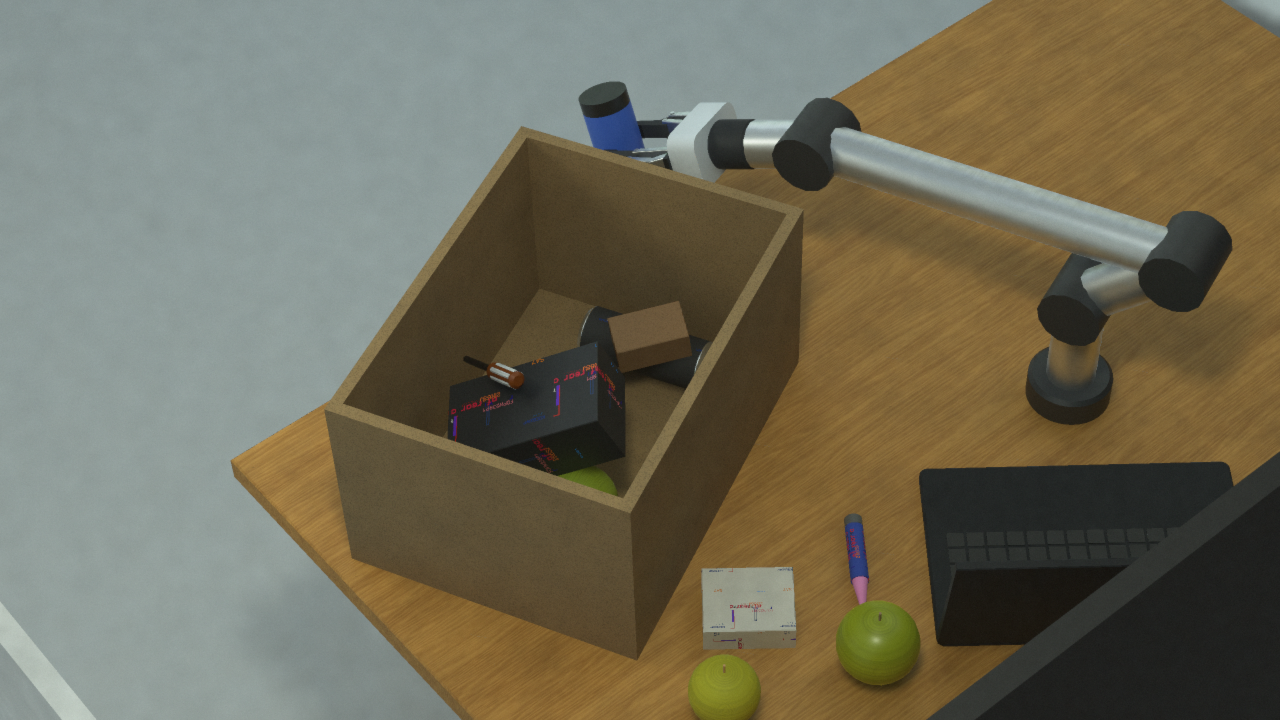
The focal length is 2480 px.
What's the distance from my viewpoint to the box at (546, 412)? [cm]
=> 230 cm.
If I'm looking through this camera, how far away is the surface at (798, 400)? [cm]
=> Around 249 cm.
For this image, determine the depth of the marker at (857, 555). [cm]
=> It's 234 cm away.
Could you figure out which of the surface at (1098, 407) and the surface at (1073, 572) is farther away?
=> The surface at (1098, 407) is the more distant one.
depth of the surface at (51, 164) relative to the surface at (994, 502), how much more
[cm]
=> Something like 133 cm.
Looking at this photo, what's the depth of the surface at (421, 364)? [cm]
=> Somewhere near 236 cm.
